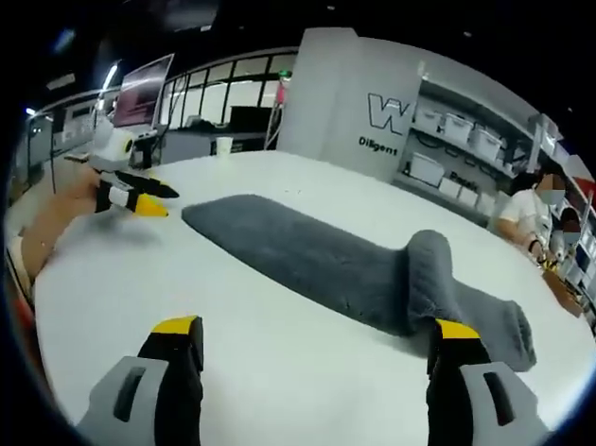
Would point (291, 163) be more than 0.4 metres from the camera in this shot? yes
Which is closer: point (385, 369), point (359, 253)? point (385, 369)
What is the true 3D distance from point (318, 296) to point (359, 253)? roughly 0.121 metres
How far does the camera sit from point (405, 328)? roughly 0.182 metres
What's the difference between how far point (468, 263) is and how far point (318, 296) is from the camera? roughly 0.130 metres
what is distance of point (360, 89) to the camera roughly 2.115 metres
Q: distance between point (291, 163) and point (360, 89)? roughly 2.145 metres
